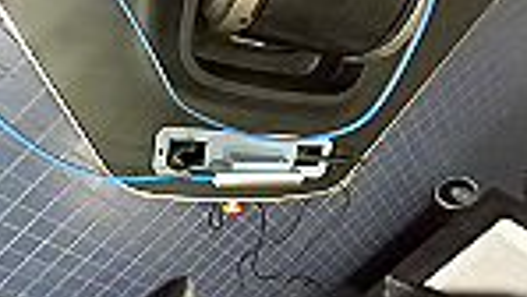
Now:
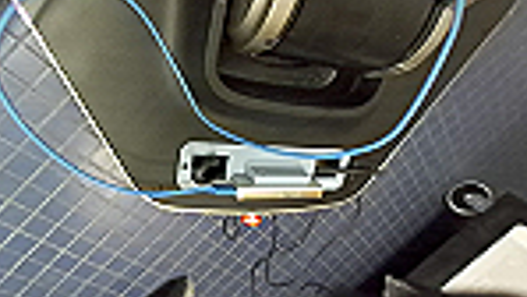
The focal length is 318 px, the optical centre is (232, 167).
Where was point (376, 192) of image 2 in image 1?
[365, 185]
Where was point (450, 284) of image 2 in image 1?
[436, 277]
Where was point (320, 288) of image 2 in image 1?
[308, 281]
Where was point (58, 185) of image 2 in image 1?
[40, 175]
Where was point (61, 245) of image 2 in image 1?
[45, 236]
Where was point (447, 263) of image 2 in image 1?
[433, 256]
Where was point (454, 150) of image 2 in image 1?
[442, 144]
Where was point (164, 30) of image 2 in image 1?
[136, 8]
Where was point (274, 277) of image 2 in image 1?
[263, 270]
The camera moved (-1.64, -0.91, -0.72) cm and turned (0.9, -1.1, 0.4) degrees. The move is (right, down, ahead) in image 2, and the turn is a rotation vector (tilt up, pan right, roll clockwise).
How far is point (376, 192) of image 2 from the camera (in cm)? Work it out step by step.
Match in image 1: (365, 185)
Lens distortion: small
Corrected for the turn = (365, 185) rotated by (-0.9, 1.1, -0.4) degrees = (373, 189)
Disparity in x = 373 - 376 = -3 px, too small to triangulate
Depth: about 101.3 cm
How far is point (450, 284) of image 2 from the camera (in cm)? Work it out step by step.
Match in image 1: (436, 277)
Lens distortion: small
Corrected for the turn = (436, 277) rotated by (-0.9, 1.1, -0.4) degrees = (447, 283)
Disparity in x = 447 - 450 = -3 px, too small to triangulate
Depth: about 94.6 cm
